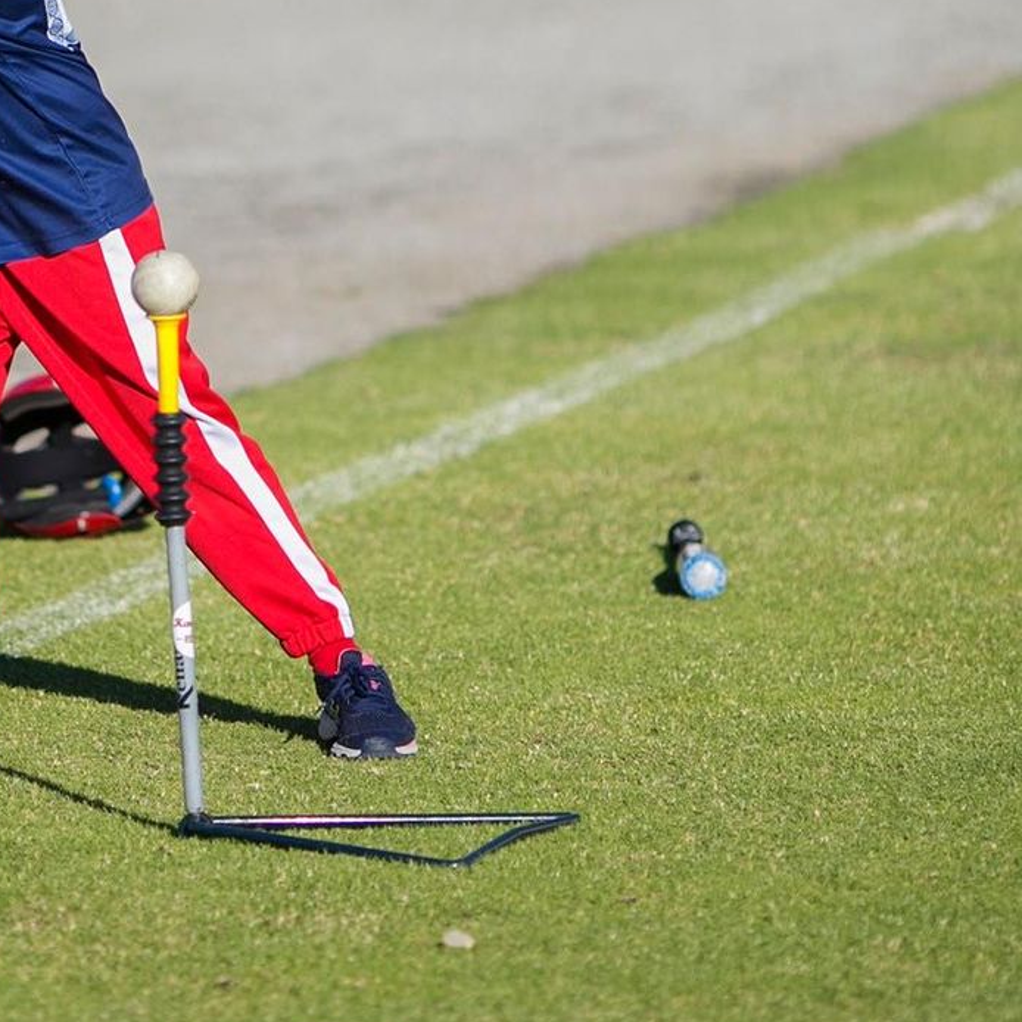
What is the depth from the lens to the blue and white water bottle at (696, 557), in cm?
1349.2
